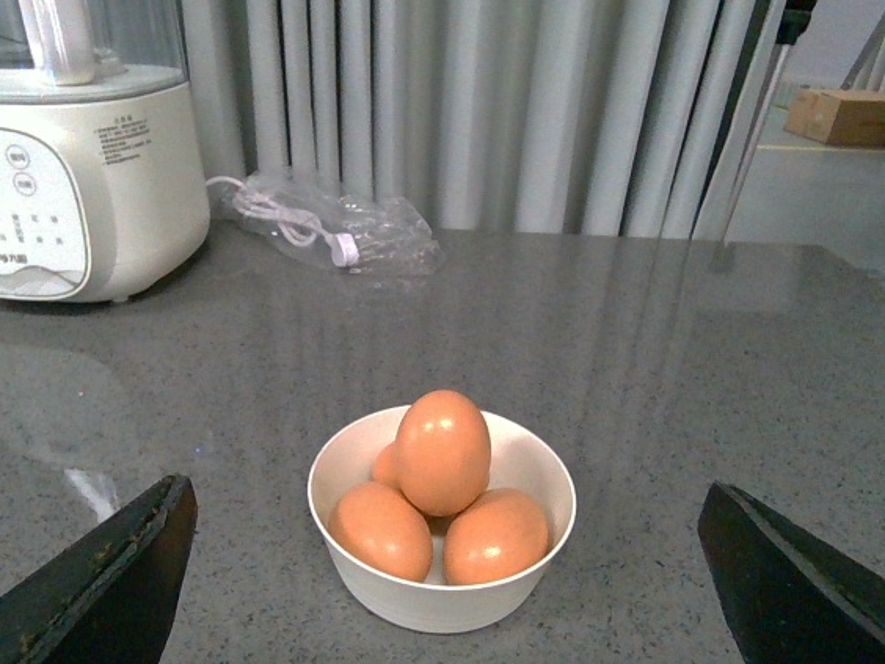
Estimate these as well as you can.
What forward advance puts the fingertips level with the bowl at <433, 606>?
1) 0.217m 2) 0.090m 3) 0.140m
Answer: 2)
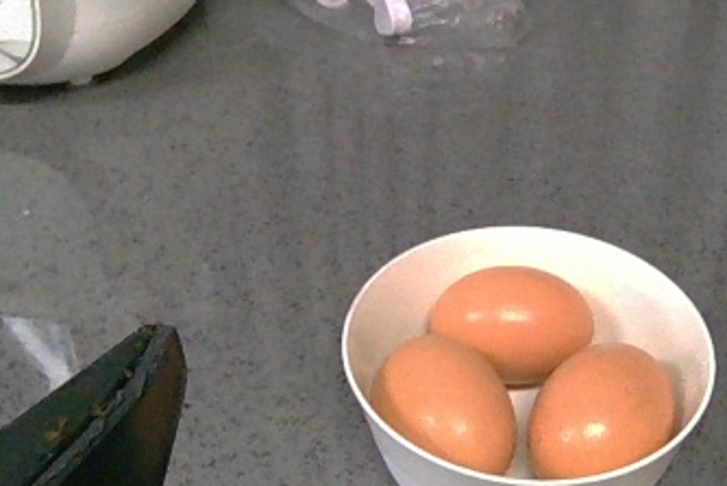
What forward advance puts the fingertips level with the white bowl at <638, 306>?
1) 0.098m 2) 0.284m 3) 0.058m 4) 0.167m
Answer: 4)
